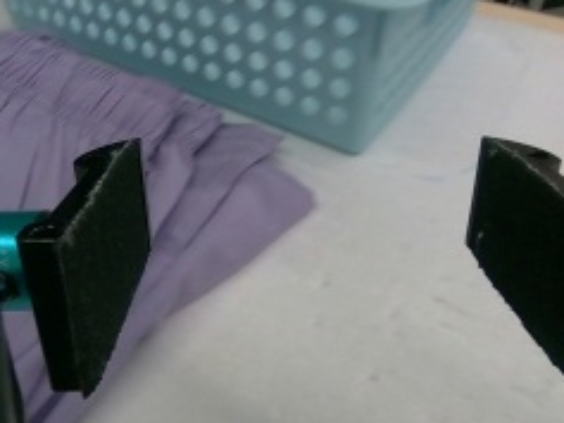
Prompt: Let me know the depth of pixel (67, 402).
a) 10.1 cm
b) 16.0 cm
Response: b) 16.0 cm

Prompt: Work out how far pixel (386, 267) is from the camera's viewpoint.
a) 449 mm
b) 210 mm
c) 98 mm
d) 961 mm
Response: b) 210 mm

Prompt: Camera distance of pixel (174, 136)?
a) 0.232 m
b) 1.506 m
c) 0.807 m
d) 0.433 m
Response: a) 0.232 m

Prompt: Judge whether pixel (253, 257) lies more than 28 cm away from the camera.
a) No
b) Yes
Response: a) No

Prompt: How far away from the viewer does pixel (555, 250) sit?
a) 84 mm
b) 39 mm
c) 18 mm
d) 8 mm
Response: a) 84 mm

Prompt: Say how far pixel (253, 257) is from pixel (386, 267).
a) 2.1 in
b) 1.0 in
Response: a) 2.1 in

